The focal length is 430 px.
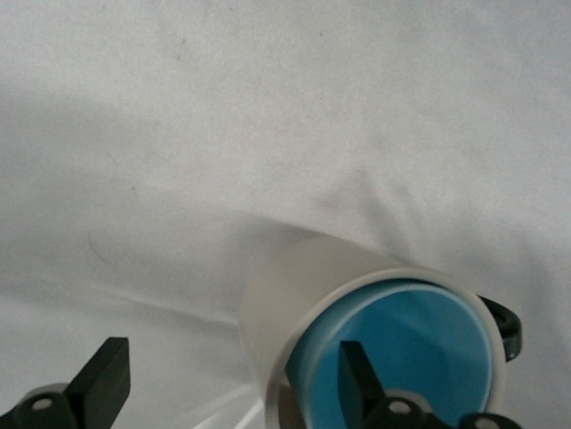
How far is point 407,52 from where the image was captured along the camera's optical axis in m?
0.224

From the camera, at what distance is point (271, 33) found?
215mm

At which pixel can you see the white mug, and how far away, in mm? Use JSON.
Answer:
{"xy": [276, 310], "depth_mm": 189}

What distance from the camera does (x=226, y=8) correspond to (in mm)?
210

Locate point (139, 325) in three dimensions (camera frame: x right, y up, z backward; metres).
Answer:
(-0.081, -0.061, -0.236)

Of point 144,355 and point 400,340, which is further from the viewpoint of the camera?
point 144,355

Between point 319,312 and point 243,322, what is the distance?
7.0 cm

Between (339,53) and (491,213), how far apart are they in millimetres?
122

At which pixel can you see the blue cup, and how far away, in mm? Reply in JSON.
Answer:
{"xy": [402, 365], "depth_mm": 216}

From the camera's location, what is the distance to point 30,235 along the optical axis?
220 millimetres

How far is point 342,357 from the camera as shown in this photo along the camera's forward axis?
5.74 inches

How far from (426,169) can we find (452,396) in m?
0.113

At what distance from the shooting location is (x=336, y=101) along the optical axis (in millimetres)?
225

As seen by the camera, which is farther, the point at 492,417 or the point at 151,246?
the point at 151,246

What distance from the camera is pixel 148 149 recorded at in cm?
21.9

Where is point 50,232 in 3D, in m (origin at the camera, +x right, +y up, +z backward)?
(-0.125, -0.010, -0.221)

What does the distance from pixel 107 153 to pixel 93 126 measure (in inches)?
0.61

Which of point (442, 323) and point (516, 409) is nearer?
point (442, 323)

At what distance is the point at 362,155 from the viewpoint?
23.2 centimetres
